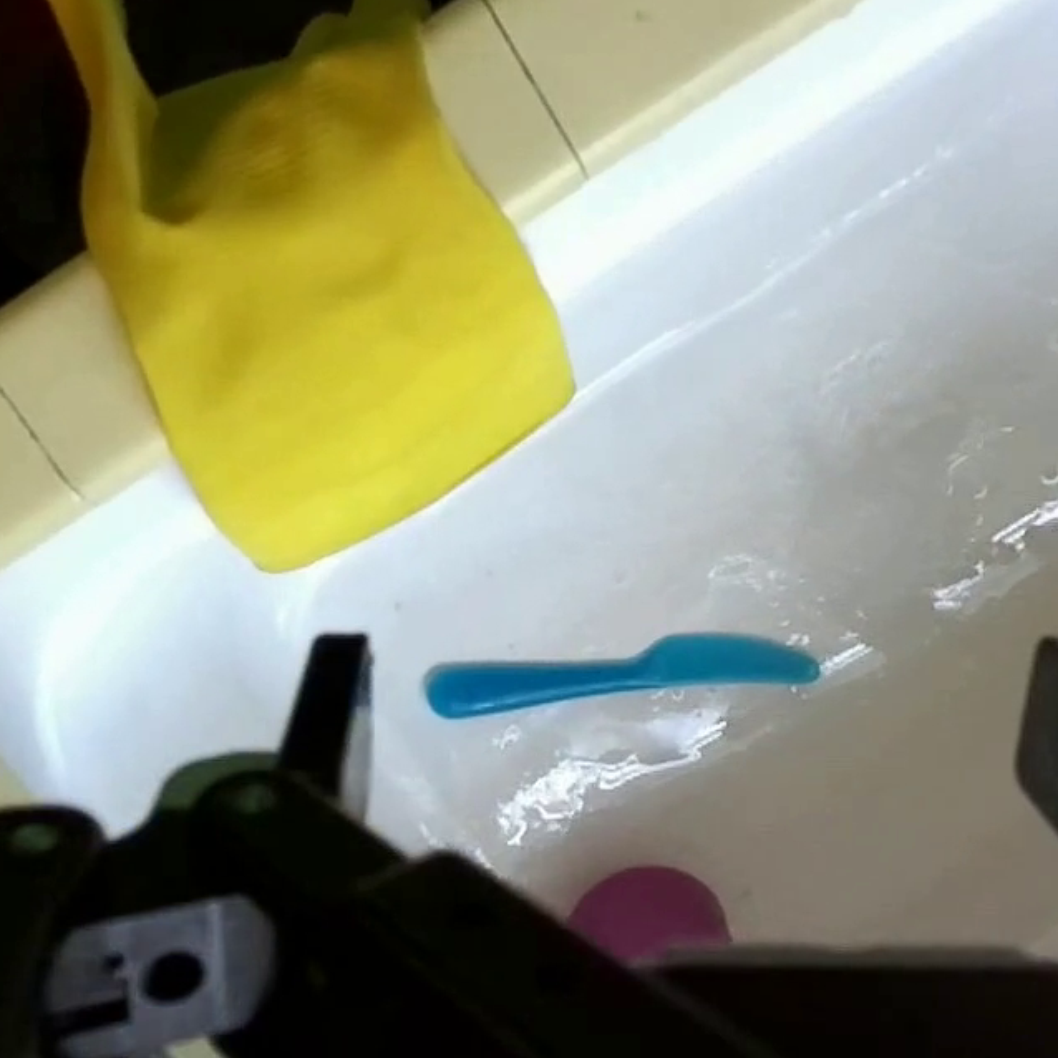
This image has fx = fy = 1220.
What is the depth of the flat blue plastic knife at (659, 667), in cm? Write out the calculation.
Actual size ≈ 17.2 cm
Edge pixels: (425, 691), (810, 653)
Apparent size = sqrt((810 - 425)^2 + (691 - 653)^2) = 387 px
Depth = focal length * actual size / apparent size = 1220 * 17.2 / 387 = 54.2 cm
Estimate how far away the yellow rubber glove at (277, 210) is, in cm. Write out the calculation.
Actual size ≈ 9.3 cm
Edge pixels: (105, 283), (452, 137)
Apparent size = sqrt((452 - 105)^2 + (283 - 137)^2) = 376 px
Depth = focal length * actual size / apparent size = 1220 * 9.3 / 376 = 30.2 cm
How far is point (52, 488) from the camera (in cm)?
31.9
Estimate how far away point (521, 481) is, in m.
0.515
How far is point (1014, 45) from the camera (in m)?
0.476
